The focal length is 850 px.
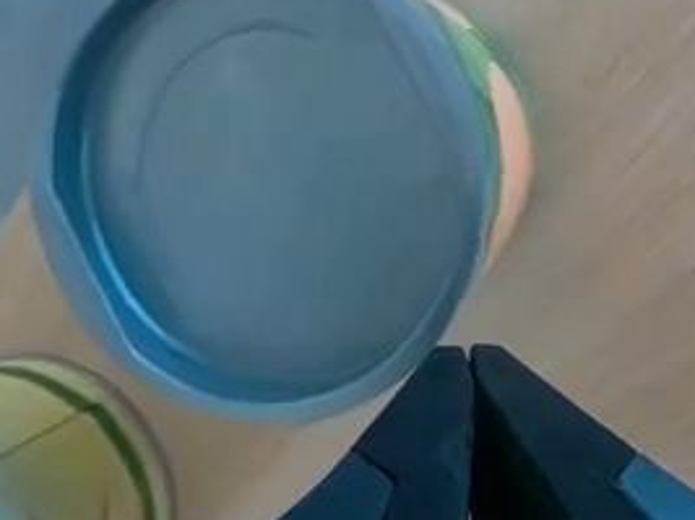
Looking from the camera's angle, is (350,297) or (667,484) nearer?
(667,484)

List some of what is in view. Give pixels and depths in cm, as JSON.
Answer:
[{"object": "short can", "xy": [272, 162], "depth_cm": 11.3}]

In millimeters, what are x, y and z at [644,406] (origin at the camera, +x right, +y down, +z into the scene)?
(55, 27, 155)

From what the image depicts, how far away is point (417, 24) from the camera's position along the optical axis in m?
0.101

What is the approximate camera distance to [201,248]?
119 millimetres

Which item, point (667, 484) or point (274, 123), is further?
point (274, 123)

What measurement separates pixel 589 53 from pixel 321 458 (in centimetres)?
9.8

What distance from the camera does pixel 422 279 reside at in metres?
0.109

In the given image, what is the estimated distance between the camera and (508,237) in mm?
156

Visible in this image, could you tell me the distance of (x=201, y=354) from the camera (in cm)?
12.2

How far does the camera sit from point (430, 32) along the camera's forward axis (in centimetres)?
10.1

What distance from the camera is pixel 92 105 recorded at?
0.119 metres

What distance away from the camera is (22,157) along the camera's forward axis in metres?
1.414

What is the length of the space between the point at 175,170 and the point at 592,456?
0.230 feet

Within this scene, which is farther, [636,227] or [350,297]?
[636,227]

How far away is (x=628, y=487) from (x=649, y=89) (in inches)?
3.73

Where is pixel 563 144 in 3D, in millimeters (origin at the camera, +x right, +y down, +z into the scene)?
(39, -21, 150)

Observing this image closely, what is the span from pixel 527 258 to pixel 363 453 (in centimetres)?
9.0
